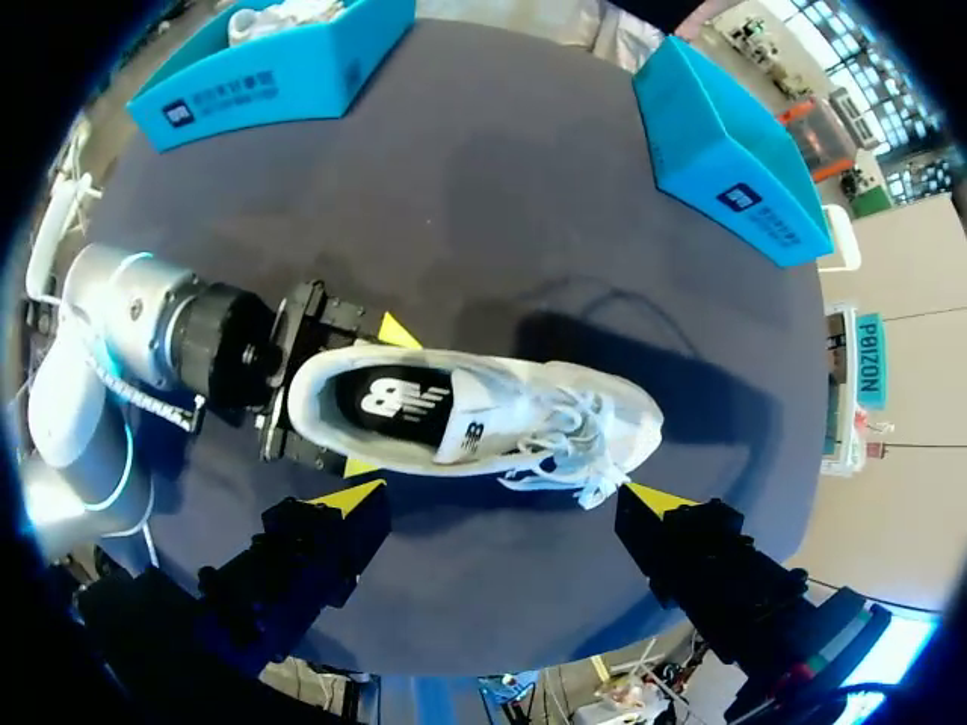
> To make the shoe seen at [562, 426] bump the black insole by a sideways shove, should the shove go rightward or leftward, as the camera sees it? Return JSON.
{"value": "leftward"}
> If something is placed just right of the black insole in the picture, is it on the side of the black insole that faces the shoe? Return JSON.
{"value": "yes"}
